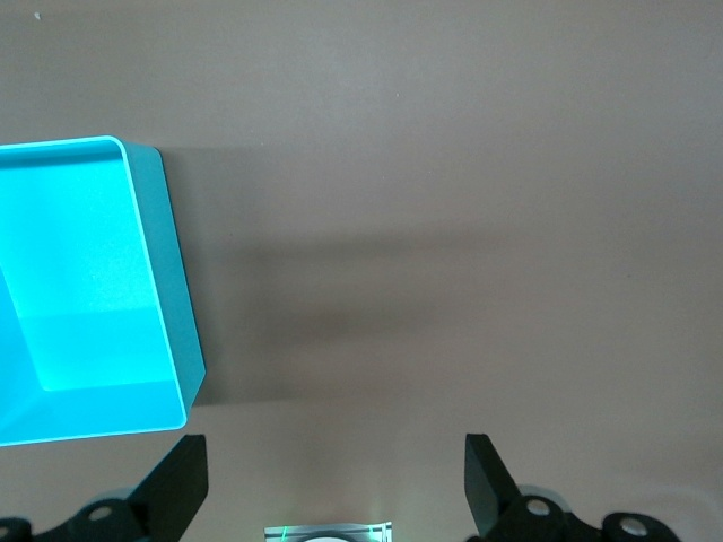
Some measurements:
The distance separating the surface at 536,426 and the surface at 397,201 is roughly 38.9 cm.
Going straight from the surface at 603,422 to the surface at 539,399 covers 11.0 cm.
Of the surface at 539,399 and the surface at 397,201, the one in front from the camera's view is the surface at 397,201.
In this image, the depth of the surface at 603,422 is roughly 63.8 cm.
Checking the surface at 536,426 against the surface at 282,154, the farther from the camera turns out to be the surface at 536,426.
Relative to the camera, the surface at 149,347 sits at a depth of 58.1 cm.
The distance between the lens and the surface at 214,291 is 56.0 cm.
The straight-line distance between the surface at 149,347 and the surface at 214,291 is 12.2 cm.
